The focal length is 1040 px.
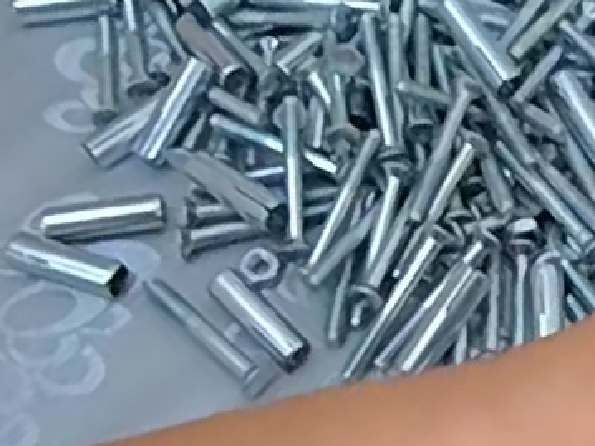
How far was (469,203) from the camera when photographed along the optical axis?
0.350m

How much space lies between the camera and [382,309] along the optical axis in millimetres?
332

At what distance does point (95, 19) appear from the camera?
0.427m

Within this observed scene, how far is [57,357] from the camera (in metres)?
0.350

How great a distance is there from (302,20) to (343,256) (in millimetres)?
102

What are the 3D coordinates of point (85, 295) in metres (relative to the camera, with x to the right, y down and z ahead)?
(-0.068, 0.023, 0.359)

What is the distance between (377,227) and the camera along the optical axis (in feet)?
1.135

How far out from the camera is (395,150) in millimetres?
359

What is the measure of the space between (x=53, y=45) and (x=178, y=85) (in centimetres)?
7.1

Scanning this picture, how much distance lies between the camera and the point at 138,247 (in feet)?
1.203

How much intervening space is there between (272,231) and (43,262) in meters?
0.076

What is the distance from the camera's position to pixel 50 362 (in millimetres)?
349

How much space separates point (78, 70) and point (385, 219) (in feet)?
0.477

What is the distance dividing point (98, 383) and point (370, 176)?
10.8 cm

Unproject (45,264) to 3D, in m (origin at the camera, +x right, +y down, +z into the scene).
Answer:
(-0.082, 0.013, 0.366)

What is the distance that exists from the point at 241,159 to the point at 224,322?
6.4cm

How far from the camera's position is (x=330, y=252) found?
0.344 metres

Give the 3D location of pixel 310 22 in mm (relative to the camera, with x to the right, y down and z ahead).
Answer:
(5, -76, 393)
